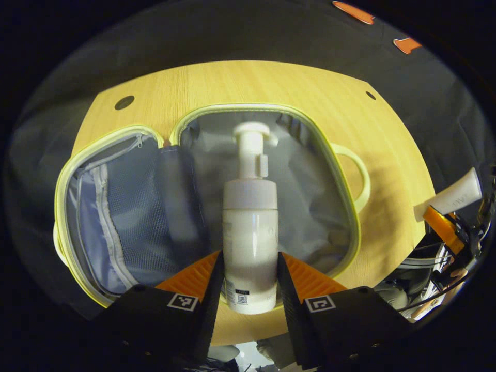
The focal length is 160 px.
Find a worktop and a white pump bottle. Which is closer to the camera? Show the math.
Worktop: pixel (386, 155), depth ≈ 37.1 cm
White pump bottle: pixel (250, 227), depth ≈ 11.7 cm
Depths: 11.7 < 37.1
Answer: white pump bottle
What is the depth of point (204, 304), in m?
0.07
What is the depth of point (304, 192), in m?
0.27
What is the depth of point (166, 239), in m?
0.18
